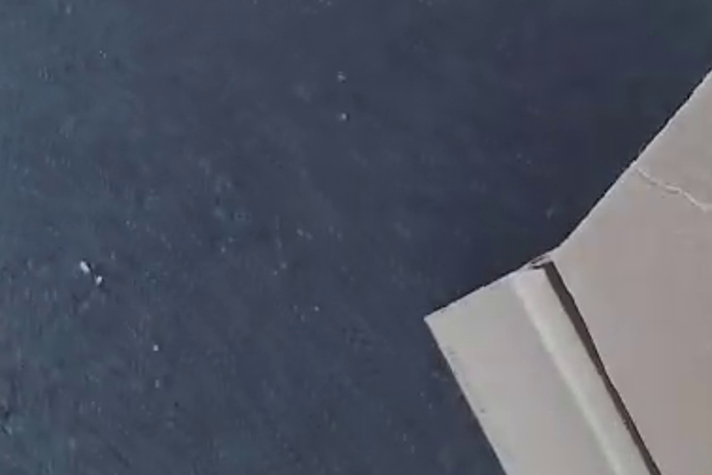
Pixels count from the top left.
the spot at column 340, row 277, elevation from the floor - 0.0 centimeters.
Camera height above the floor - 25.8 centimeters.
